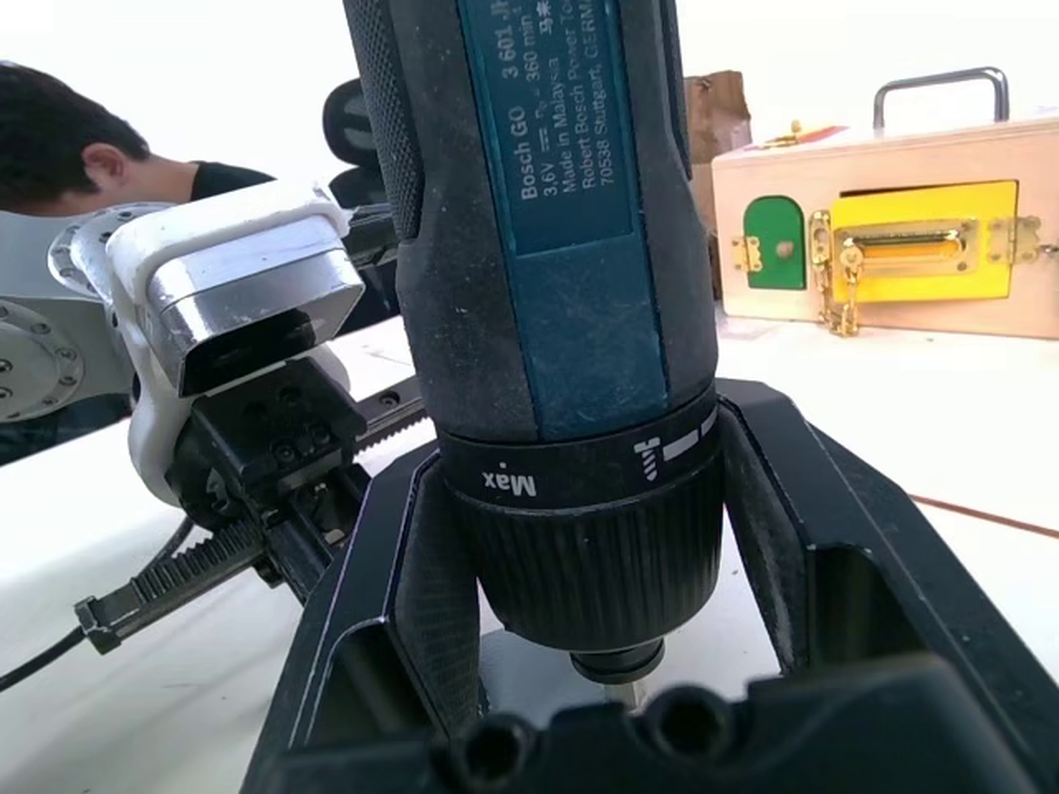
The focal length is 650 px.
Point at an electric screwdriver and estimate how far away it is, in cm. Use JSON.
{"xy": [527, 116], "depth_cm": 6.2}
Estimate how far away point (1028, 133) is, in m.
0.31
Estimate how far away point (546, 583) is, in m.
0.08
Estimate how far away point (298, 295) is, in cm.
13.0
